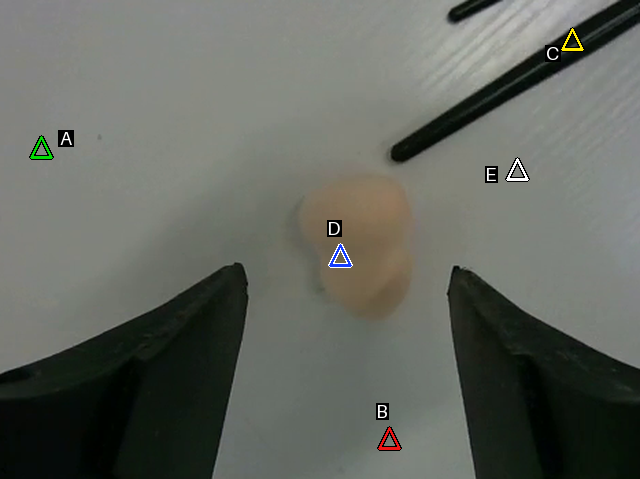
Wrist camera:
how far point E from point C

Measured in 3D, the distance from point E to point C is 5.1 centimeters.

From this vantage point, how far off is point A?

The camera is separated from point A by 22.7 centimeters.

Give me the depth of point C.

Seen from the camera, point C lies at a depth of 18.3 centimeters.

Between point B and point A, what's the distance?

From point B to point A it is 19.1 centimeters.

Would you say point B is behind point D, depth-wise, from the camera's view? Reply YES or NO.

YES

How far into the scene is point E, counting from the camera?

Point E has a depth from the camera of 20.2 centimeters.

